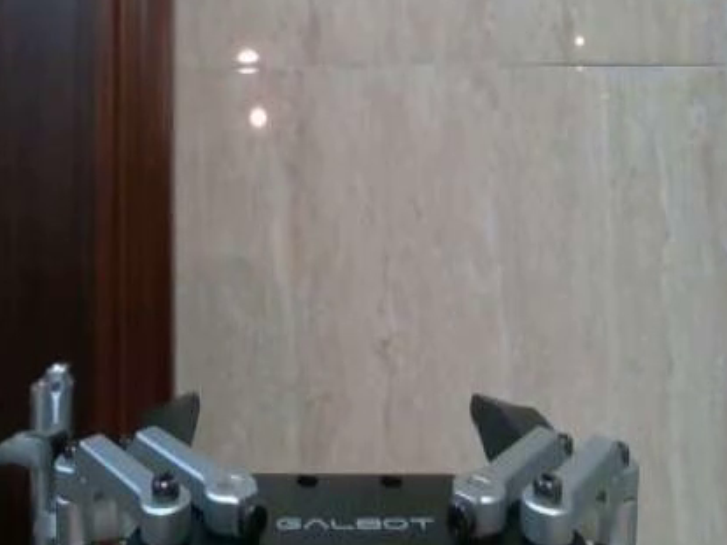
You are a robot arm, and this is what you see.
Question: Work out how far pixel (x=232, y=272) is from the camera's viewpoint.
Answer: Around 35.0 cm.

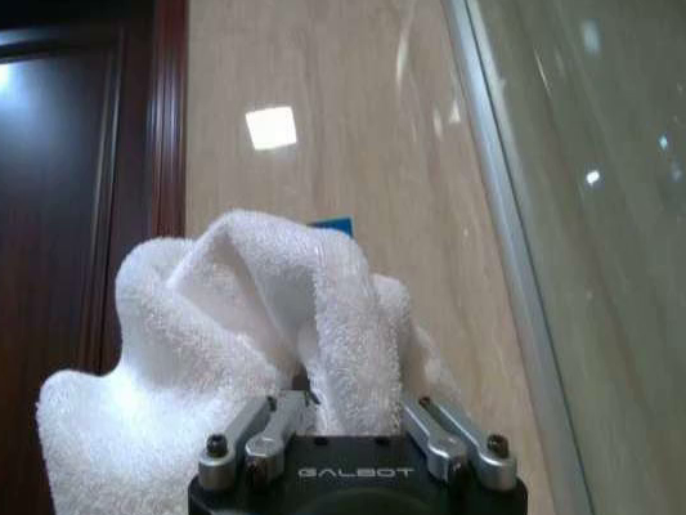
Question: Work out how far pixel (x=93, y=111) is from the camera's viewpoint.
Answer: Around 70.9 cm.

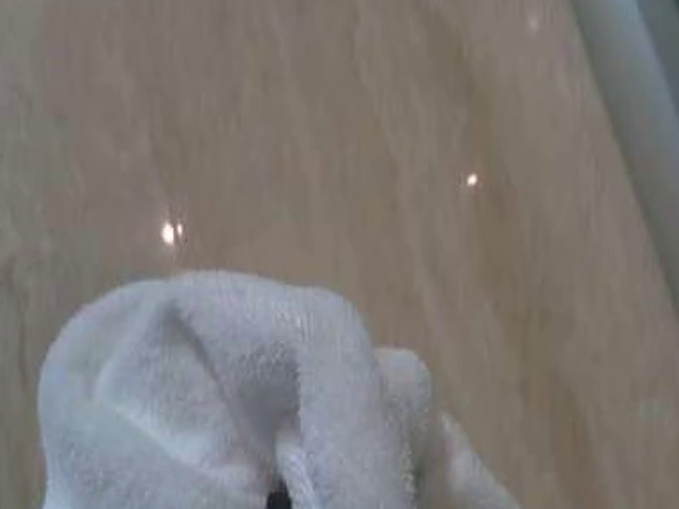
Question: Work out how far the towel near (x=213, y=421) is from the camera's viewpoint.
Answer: Around 18.9 cm.

